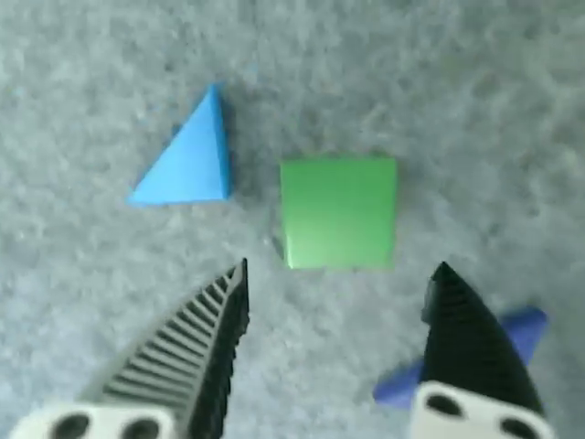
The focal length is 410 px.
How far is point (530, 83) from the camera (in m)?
0.123
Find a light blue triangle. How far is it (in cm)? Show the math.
Position in the image: (189, 173)
Opposite edges: (171, 143), (229, 185)
Apparent span = sqrt((229 - 171)^2 + (185 - 143)^2) = 72 px
Actual span: about 2.2 cm
Distance = focal length * actual span / apparent span = 410 * 2.2 / 72 = 12.5 cm
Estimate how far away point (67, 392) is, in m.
0.172
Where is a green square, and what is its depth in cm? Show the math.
Position in the image: (338, 200)
Opposite edges: (339, 158), (339, 266)
Apparent span = 266 - 158 = 108 px
Actual span: about 3.6 cm
Distance = focal length * actual span / apparent span = 410 * 3.6 / 108 = 13.7 cm
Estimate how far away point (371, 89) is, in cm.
12.6
